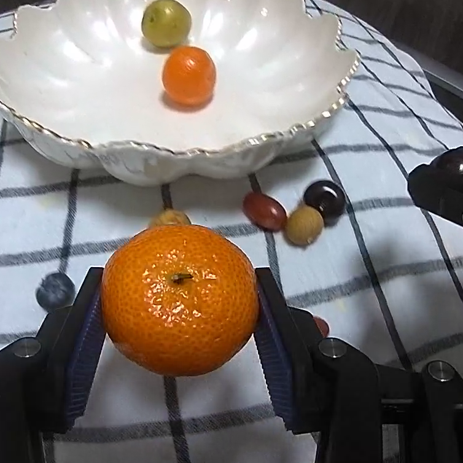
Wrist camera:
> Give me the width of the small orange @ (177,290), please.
4.3 cm
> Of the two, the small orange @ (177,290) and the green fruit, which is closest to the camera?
the small orange
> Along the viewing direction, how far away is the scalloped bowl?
32.2 cm
